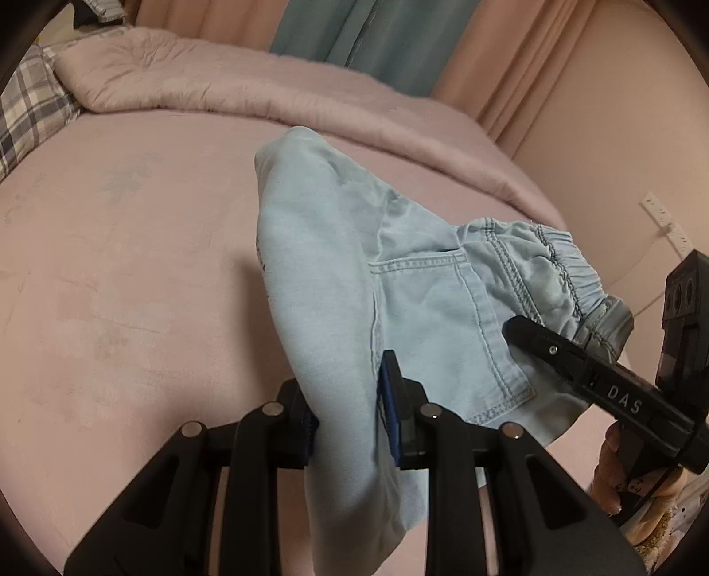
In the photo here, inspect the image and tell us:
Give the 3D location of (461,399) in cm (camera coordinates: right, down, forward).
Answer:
(6.0, 5.9, 13.5)

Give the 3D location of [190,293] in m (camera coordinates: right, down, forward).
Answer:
(-0.125, 0.000, 0.185)

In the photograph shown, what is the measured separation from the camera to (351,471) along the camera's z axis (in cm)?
7.8

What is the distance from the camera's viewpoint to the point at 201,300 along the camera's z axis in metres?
0.19

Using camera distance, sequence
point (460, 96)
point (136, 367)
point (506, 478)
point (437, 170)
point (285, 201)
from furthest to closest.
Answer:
1. point (460, 96)
2. point (437, 170)
3. point (136, 367)
4. point (285, 201)
5. point (506, 478)

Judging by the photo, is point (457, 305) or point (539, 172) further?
point (539, 172)

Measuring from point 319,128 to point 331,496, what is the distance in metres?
0.56

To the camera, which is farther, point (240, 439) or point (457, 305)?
point (457, 305)

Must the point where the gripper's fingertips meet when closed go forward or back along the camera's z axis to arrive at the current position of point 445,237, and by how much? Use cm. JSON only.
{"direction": "forward", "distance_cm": 3.6}

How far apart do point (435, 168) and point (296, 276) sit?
58.2 cm

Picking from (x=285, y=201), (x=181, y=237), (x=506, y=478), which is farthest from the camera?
(x=181, y=237)

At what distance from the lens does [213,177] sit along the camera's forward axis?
28.2cm

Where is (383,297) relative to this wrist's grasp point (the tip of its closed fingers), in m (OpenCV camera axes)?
(0.017, -0.033, 0.016)

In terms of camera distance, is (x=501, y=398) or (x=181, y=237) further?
(x=181, y=237)

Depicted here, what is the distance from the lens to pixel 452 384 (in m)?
0.14

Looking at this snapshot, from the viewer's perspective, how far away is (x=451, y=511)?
0.04 metres

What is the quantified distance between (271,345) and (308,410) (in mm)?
115

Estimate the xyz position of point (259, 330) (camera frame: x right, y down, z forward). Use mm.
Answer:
(-68, 28, 191)

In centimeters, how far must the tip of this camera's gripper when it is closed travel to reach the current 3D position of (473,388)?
7.2

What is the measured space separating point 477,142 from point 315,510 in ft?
3.46

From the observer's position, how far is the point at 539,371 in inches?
5.55

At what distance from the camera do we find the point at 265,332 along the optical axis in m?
0.19

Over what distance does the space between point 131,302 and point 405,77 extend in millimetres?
1310

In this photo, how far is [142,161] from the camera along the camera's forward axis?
0.25m

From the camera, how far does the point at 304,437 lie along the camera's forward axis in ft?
0.23

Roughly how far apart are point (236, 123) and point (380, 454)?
530 mm

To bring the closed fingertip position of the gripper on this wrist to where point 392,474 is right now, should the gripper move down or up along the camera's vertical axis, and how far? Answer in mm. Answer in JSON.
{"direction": "down", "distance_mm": 31}
